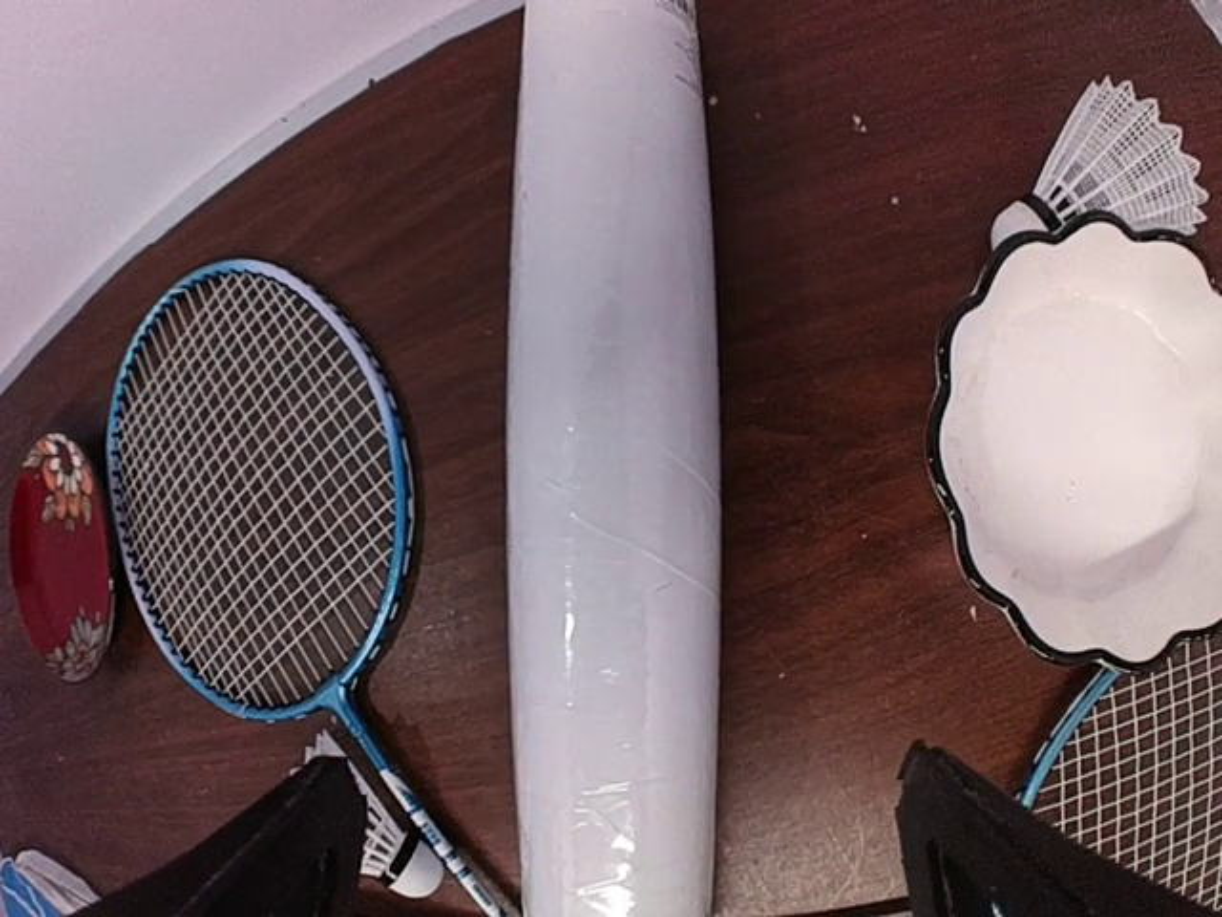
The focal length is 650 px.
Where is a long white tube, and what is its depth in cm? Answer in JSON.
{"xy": [613, 314], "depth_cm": 17.8}
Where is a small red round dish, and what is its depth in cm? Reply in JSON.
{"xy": [58, 520], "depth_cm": 30.7}
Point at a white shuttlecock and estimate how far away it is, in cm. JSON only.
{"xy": [396, 858], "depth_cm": 21.8}
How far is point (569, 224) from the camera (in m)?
0.182
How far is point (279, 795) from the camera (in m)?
0.076
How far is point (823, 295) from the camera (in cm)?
22.0
